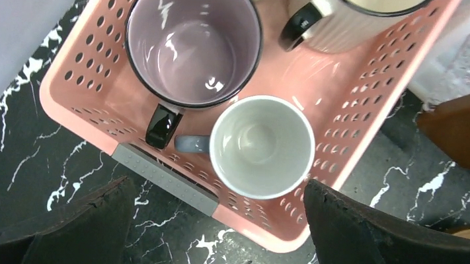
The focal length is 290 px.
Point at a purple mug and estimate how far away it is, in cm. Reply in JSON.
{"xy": [194, 47], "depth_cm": 26.2}
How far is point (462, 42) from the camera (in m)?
0.210
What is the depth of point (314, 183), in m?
0.134
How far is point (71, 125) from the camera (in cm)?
19.0
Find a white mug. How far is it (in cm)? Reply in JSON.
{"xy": [262, 147], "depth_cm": 26.4}
